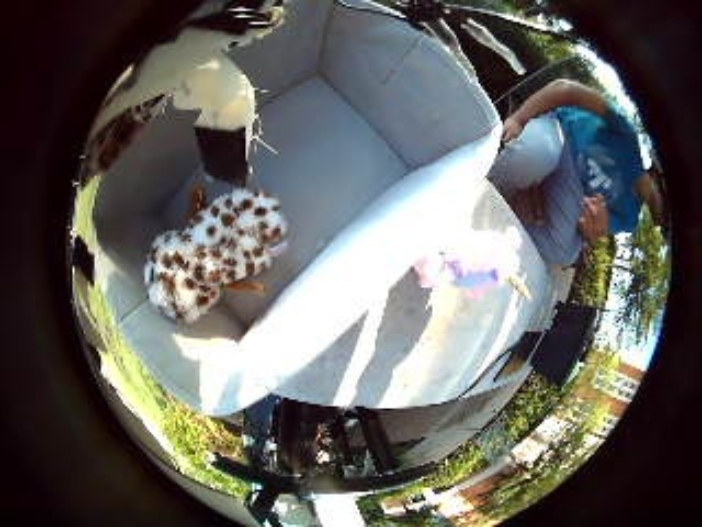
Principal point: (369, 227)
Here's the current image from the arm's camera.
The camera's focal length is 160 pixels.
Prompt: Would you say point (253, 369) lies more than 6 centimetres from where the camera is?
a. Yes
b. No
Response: a. Yes

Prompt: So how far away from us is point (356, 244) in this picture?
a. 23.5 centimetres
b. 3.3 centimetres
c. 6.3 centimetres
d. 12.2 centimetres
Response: d. 12.2 centimetres

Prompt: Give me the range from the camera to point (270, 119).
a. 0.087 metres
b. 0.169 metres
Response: b. 0.169 metres

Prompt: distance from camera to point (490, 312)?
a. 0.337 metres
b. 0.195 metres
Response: a. 0.337 metres

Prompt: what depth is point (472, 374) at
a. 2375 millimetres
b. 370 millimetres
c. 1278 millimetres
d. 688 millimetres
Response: b. 370 millimetres

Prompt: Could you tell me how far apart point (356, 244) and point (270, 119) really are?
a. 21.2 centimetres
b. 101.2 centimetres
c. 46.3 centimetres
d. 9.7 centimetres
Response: a. 21.2 centimetres

